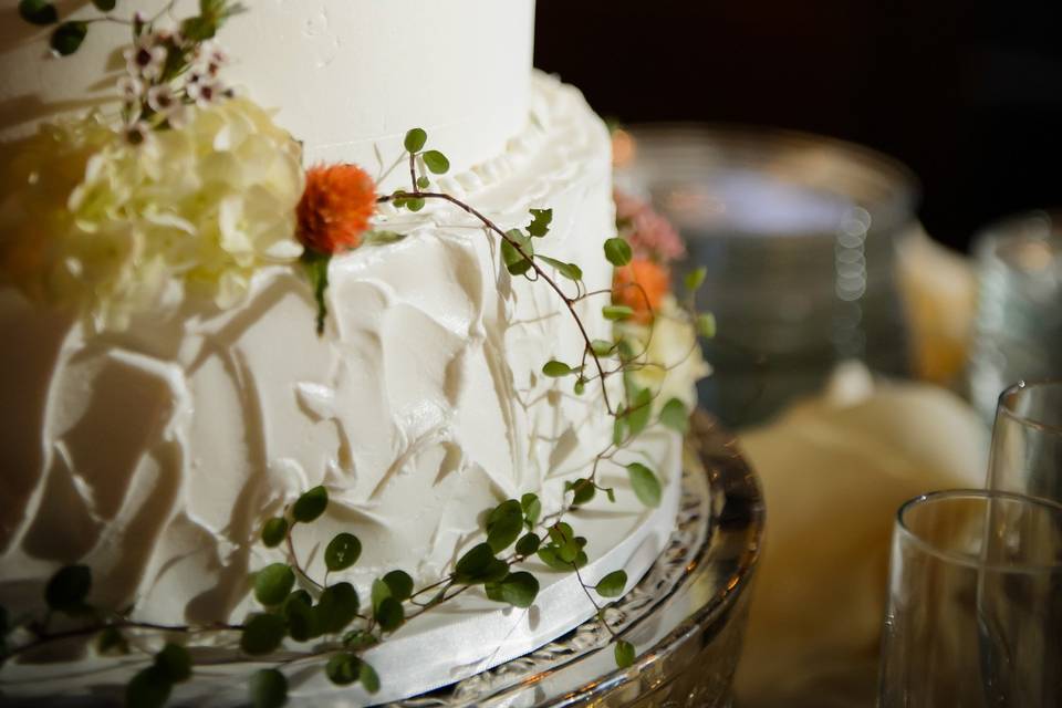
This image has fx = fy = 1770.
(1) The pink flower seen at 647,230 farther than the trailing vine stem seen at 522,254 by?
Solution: Approx. 0.161 metres.
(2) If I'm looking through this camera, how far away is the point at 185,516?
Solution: Approx. 0.474 metres.
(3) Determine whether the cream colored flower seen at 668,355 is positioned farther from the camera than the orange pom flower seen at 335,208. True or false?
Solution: True.
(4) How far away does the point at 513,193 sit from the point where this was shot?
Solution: Approx. 0.534 metres.
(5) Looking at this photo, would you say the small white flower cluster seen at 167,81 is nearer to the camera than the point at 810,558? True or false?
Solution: True.
